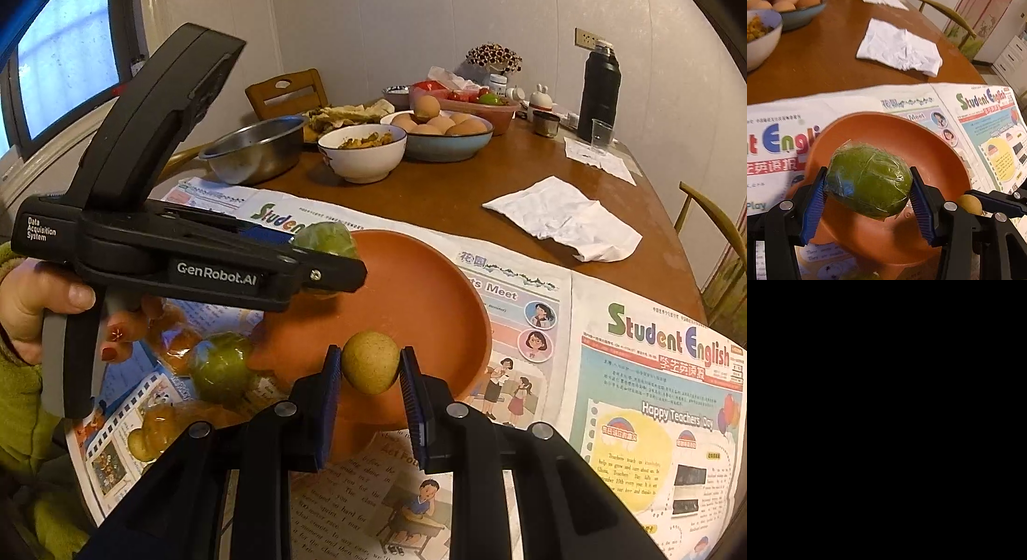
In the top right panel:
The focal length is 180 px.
**Camera-wise, the orange-brown bowl located at (x=940, y=164) or the spot at pixel (x=953, y=1), which is closer?**
the orange-brown bowl located at (x=940, y=164)

**I want to know how far the spot at pixel (x=947, y=54) is from the camera. Measure in centimeters. Spell it out.**
thirty-eight centimetres

**Please compute the straight-line distance between the orange-brown bowl located at (x=940, y=164) and the spot at pixel (x=947, y=54). Measure in centimeters. Spell it out.**
thirty-one centimetres

